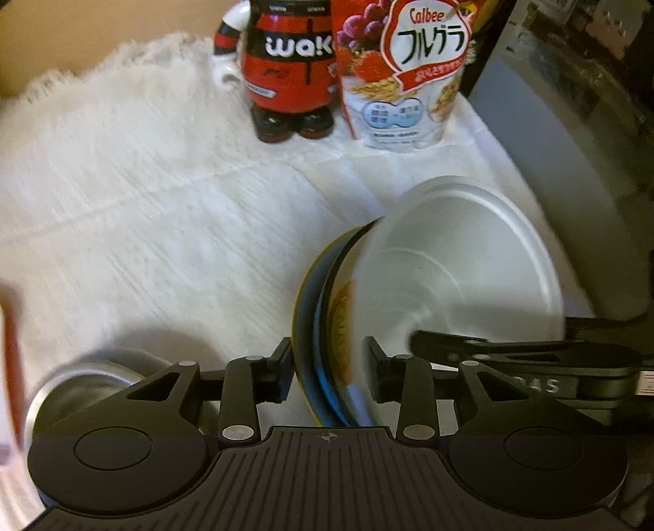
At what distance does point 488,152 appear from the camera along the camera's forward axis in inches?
12.25

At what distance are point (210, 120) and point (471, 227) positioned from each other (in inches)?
11.23

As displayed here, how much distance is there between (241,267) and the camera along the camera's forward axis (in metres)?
0.245

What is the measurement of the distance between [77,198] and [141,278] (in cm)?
13.1

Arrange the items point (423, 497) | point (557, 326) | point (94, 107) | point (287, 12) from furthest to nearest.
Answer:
1. point (94, 107)
2. point (287, 12)
3. point (557, 326)
4. point (423, 497)

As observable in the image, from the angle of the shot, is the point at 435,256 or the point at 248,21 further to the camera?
the point at 248,21

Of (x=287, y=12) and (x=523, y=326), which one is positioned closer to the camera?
(x=523, y=326)

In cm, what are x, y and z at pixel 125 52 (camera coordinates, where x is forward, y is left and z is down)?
(22.7, 22.4, -23.9)

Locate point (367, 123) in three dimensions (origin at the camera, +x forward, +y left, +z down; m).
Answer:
(0.274, -0.038, -0.136)

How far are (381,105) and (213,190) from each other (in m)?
0.172

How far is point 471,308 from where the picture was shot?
17.0cm

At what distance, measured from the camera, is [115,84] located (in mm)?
233

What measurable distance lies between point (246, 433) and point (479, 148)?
377 mm

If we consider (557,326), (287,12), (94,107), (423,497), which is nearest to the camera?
(423,497)

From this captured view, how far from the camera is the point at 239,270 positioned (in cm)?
24.4

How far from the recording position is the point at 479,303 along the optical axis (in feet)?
0.545

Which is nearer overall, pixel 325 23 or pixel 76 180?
pixel 325 23

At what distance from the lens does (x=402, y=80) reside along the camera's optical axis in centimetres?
22.9

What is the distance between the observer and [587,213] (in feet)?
0.698

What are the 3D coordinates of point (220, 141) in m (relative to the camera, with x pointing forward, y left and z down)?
(0.294, 0.111, -0.131)

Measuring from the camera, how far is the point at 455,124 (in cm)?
34.3

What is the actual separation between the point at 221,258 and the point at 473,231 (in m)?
0.191

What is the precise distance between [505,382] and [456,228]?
0.296ft
